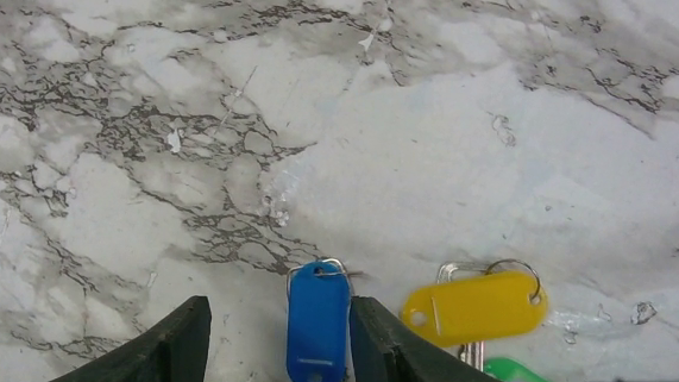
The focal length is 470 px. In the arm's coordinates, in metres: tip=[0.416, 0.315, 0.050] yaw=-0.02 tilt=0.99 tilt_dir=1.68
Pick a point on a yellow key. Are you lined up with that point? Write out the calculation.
Yellow key: at (495, 305)
Spot straight below the gripper: (294, 303)
Error right in the image: about 0.071 m
Error up in the image: about -0.002 m
Image right, in the arm's axes = (cos(yaw), sin(yaw)) = (cos(-0.02), sin(-0.02)) = (1.000, -0.020)
Image up, in the arm's axes = (-sin(yaw), cos(yaw)) = (0.020, 1.000)
Move = error right * image right + error up * image up = 0.071 * (1.000, -0.020) + (-0.002) * (0.020, 1.000) = (0.071, -0.003) m
Goal = tip + move = (0.416, 0.315) + (0.071, -0.003) = (0.487, 0.312) m
Distance to move = sqrt(0.071^2 + (-0.003)^2) = 0.071 m
Lined up (within 0.02 m)? 0.071 >= 0.02, so no
